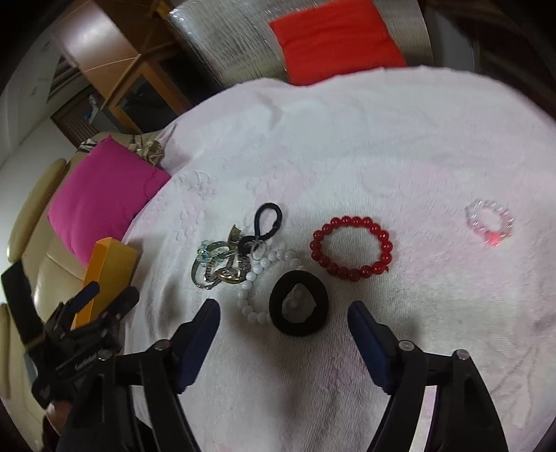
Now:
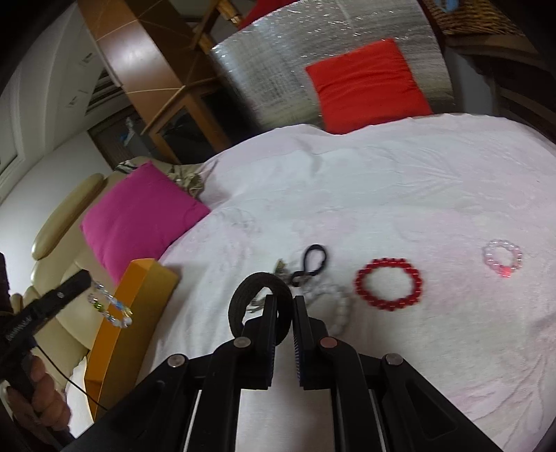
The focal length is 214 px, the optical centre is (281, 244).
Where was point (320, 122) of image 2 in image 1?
[284, 76]
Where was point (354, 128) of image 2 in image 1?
[320, 79]
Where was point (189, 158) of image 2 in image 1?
[152, 125]
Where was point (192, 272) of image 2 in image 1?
[152, 245]
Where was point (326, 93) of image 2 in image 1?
[290, 46]
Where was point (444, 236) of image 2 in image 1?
[418, 192]
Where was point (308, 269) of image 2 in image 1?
[261, 233]
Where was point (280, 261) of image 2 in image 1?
[235, 227]
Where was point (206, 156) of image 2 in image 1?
[167, 121]
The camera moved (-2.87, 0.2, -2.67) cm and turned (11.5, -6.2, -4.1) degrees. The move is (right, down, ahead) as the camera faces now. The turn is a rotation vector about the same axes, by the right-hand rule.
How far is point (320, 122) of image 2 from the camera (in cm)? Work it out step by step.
Same point in image 1: (284, 76)
Lens distortion: too large to triangulate
Depth by eye: about 89.4 cm
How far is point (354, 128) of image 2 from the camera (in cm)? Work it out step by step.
Same point in image 1: (320, 79)
Lens distortion: too large to triangulate
Depth by eye: about 60.7 cm
